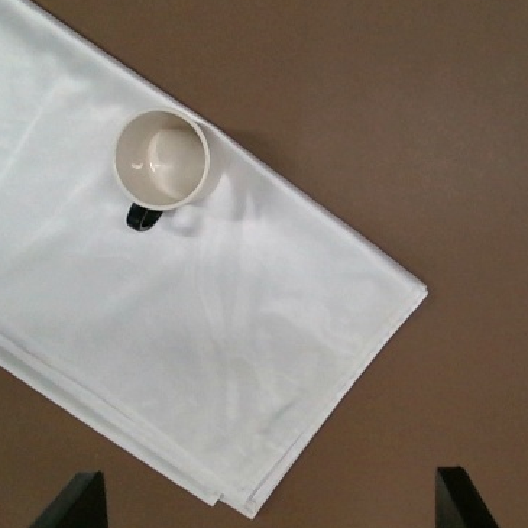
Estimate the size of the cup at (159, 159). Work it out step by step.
True size ≈ 10.1 cm
Opposite edges: (144, 112), (175, 207)
Size in the image = √((175 − 144)² + (207 − 112)²) = 100 px
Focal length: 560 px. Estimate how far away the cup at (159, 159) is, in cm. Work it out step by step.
Depth = focal length × true size ÷ size in the image = 560 × 10.1 ÷ 100 = 56.6 cm
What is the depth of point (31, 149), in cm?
60.6
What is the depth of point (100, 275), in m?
0.622
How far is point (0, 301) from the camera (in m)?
0.628
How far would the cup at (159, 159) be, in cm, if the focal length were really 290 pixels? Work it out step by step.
Depth = focal length × true size ÷ size in the image = 290 × 10.1 ÷ 100 = 29.3 cm
